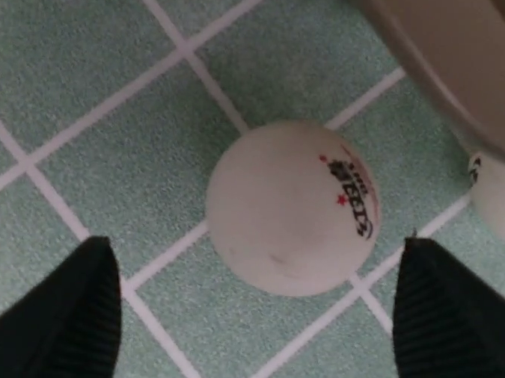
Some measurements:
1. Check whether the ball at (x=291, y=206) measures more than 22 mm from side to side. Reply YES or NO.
YES
